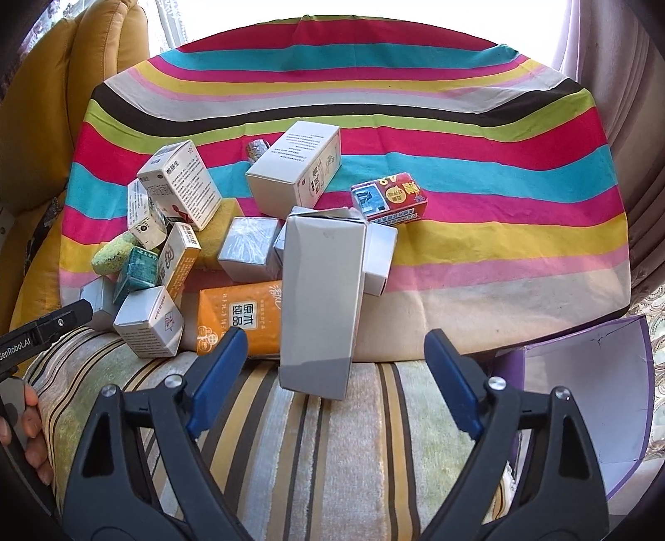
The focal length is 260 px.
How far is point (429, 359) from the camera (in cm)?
10.1
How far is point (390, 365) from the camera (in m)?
0.17
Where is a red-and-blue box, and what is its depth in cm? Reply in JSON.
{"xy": [389, 200], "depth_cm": 20.6}
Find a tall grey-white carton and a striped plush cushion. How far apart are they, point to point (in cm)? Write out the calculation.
Tall grey-white carton: at (322, 300), depth ≈ 10.8 cm
Striped plush cushion: at (333, 450), depth ≈ 9.6 cm
Gap in the image plane ≈ 7.3 cm
Depth gap = 10.8 - 9.6 = 1.2 cm
Distance = sqrt(gap in the image plane^2 + depth gap^2) = sqrt(7.3^2 + 1.2^2) = 7.4 cm
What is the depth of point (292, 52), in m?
0.41
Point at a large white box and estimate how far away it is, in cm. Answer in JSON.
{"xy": [295, 171], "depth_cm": 19.7}
